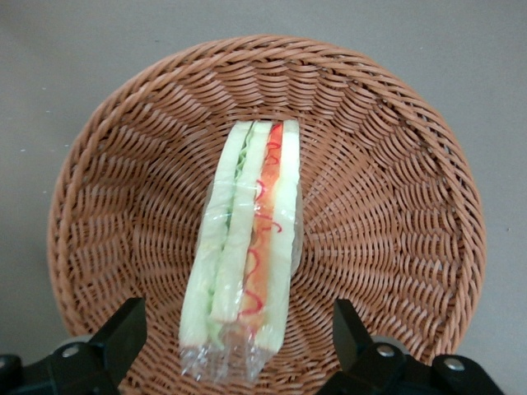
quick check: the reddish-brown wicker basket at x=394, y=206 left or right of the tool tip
Right
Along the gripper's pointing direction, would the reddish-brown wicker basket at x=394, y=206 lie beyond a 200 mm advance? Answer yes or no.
No
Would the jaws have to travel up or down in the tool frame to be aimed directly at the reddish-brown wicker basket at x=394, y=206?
Up
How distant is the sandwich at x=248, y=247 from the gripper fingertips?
Roughly 0.030 m
